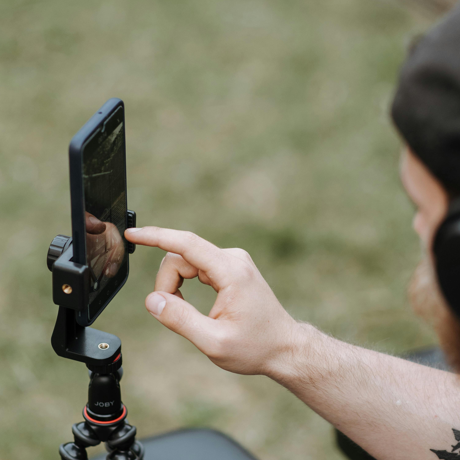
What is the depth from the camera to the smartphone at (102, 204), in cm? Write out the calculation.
Edge pixels: (98, 109), (102, 309)
True size across the line of sight ≈ 15.1 cm
Apparent size = √((102 - 98)² + (309 - 109)²) = 200 px
Focal length ≈ 2410 px
Distance from the camera = focal length × true size / apparent size = 2410 × 15.1 / 200 = 182.0 cm
